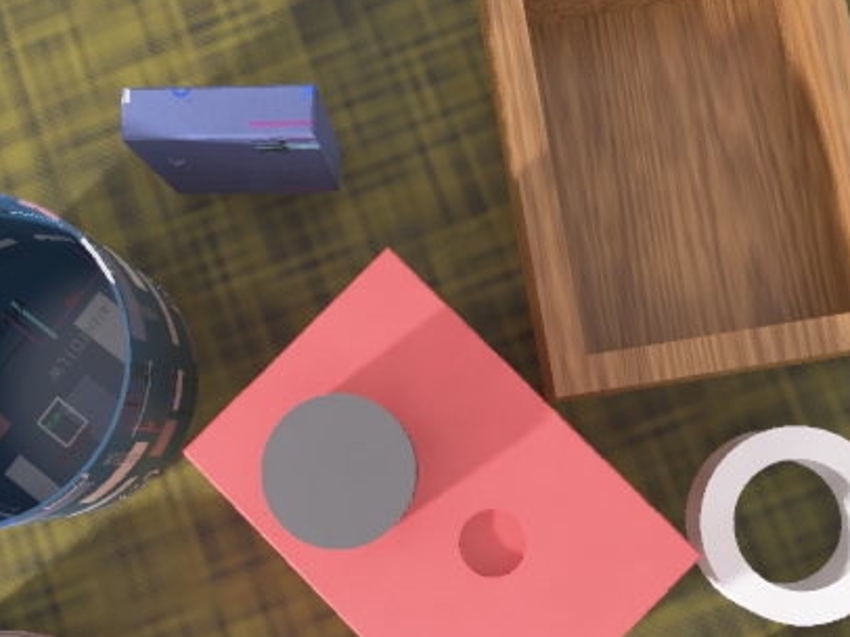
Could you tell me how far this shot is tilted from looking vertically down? 7 degrees.
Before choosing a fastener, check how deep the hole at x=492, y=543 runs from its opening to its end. 4 millimetres.
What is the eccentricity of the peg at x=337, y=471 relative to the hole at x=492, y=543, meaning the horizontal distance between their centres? 35 millimetres.
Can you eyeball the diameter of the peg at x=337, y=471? 32 millimetres.
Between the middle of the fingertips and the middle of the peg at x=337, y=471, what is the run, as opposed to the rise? 26 millimetres.
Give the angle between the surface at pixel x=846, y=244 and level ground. 90 degrees.
